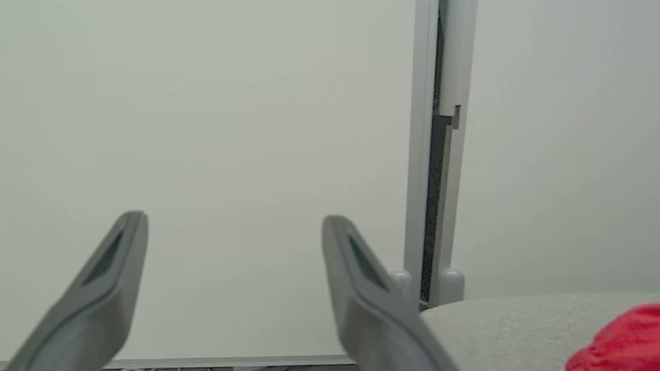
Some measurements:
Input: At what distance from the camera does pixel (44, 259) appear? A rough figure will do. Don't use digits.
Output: sixty-seven centimetres
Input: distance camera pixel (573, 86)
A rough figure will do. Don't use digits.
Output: sixty-nine centimetres
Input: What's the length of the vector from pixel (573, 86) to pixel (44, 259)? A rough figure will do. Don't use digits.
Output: eighty-five centimetres
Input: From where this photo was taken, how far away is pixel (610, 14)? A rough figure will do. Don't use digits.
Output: sixty-six centimetres
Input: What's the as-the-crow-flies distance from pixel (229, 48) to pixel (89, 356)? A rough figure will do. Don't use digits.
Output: sixty centimetres
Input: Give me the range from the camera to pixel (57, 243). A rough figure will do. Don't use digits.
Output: sixty-six centimetres
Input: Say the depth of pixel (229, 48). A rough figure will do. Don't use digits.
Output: sixty-one centimetres
